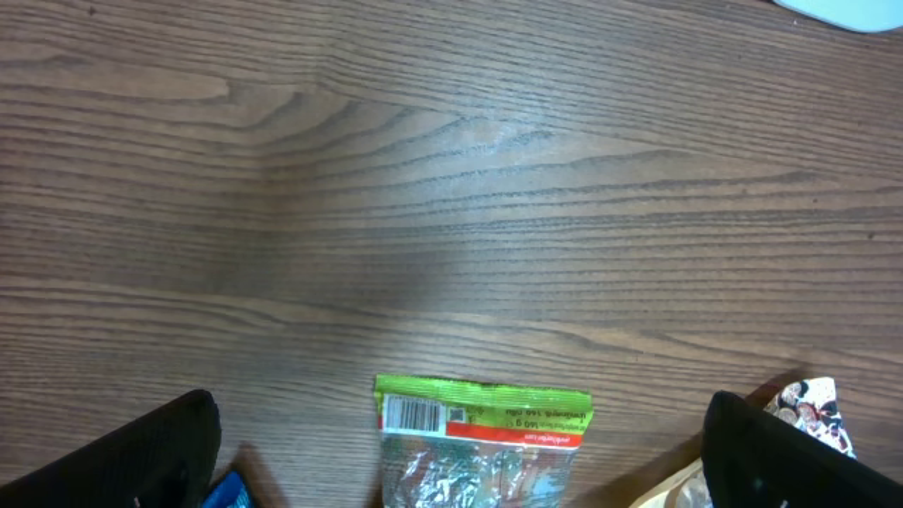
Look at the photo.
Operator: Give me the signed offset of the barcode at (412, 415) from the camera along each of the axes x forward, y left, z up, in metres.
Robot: (0.275, 0.024, -0.096)
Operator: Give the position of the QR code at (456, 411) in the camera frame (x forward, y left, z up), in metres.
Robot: (0.281, -0.002, -0.096)
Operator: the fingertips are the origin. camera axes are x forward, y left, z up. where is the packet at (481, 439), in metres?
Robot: (0.178, -0.018, -0.076)
